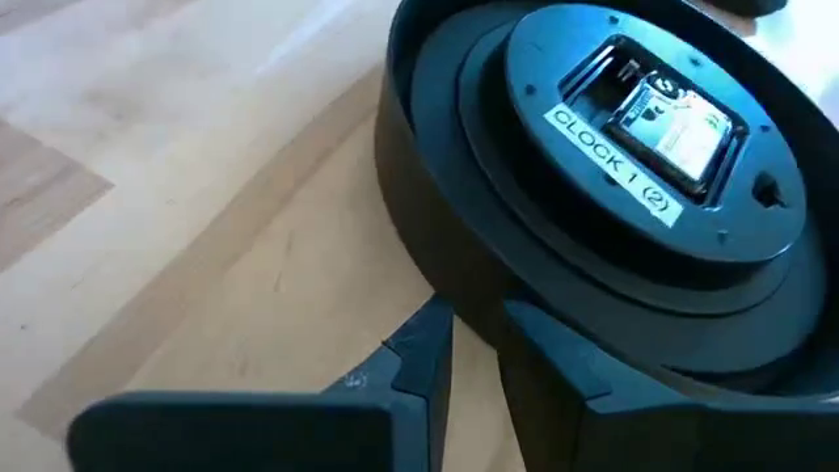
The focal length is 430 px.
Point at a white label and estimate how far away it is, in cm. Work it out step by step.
Pixel: (595, 146)
Edges: (552, 109), (676, 218)
Apparent span = sqrt((676 - 552)^2 + (218 - 109)^2) = 165 px
Real span ≈ 5.4 cm
Depth = focal length * real span / apparent span = 430 * 5.4 / 165 = 14.1 cm
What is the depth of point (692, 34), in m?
0.207
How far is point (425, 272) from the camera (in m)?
0.139
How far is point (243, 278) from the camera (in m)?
0.122
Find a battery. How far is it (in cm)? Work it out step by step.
Pixel: (669, 125)
Edges: (628, 96), (718, 163)
Apparent span = sqrt((718 - 628)^2 + (163 - 96)^2) = 112 px
Real span ≈ 4.1 cm
Depth = focal length * real span / apparent span = 430 * 4.1 / 112 = 15.7 cm
